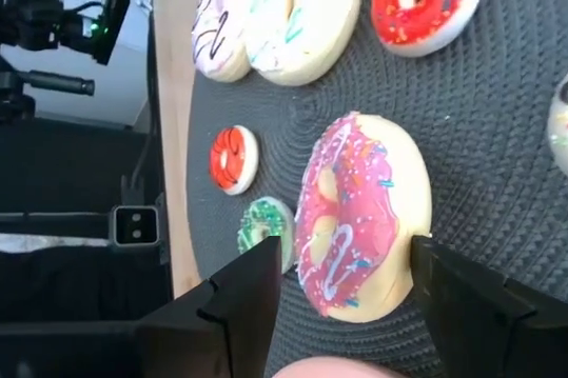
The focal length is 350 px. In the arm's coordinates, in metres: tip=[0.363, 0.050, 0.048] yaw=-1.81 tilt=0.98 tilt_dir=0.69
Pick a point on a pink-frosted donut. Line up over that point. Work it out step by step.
Pink-frosted donut: pixel (359, 215)
Spot straight below the gripper: (358, 250)
Offset right in the picture ≈ 0.000 m
Offset up in the picture ≈ 0.011 m
Picture right, in the arm's axes = (cos(yaw), sin(yaw)) = (cos(-1.81), sin(-1.81)) = (-0.237, -0.972)
Picture up, in the arm's axes = (-sin(yaw), cos(yaw)) = (0.972, -0.237)
Move = offset right × picture right + offset up × picture up = 0.000 × (-0.237, -0.972) + 0.011 × (0.972, -0.237) = (0.011, -0.003) m
Goal = tip + move = (0.363, 0.050) + (0.011, -0.003) = (0.374, 0.047) m
Distance to move = √(0.011² + (-0.003)²) = 0.011 m
Lined up already (within 0.02 m)? 0.011 < 0.02, so yes
